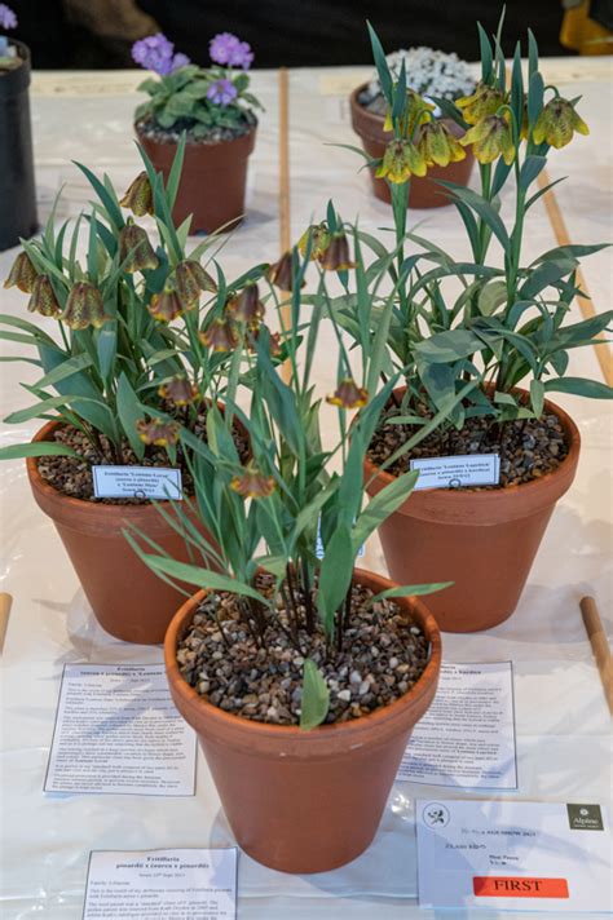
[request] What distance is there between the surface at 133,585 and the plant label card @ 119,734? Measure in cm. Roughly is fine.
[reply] The surface at 133,585 and the plant label card @ 119,734 are 13cm apart.
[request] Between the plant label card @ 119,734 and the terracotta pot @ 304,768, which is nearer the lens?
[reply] Of the terracotta pot @ 304,768 and the plant label card @ 119,734, the camera is closer to the terracotta pot.
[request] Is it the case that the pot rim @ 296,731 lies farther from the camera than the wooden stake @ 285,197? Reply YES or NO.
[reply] NO
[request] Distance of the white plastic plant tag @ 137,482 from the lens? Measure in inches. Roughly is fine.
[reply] Relative to the camera, the white plastic plant tag @ 137,482 sits at a depth of 58in.
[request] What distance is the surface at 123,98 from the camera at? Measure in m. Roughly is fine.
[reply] From where the picture was taken, the surface at 123,98 is about 2.57m away.
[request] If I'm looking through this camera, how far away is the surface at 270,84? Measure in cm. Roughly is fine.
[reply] From where the picture was taken, the surface at 270,84 is about 260cm away.
